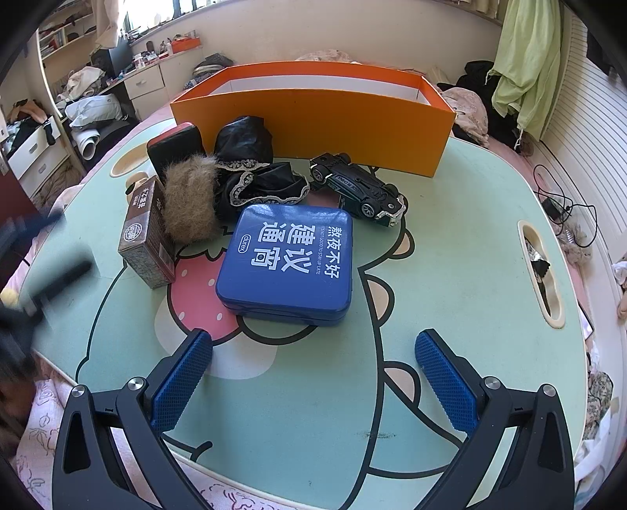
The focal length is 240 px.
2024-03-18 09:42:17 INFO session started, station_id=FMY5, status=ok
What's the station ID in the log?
The station ID in the log is FMY5.

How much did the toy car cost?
Can't tell from the photo

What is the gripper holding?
Nothing

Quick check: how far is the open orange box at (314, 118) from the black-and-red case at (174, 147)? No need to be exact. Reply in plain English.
distance from the open orange box at (314, 118) to the black-and-red case at (174, 147) is roughly 10 centimeters

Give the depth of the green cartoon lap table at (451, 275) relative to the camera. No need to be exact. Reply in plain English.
The green cartoon lap table at (451, 275) appears at a camera distance of 13 centimeters.

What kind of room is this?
A cluttered bedroom

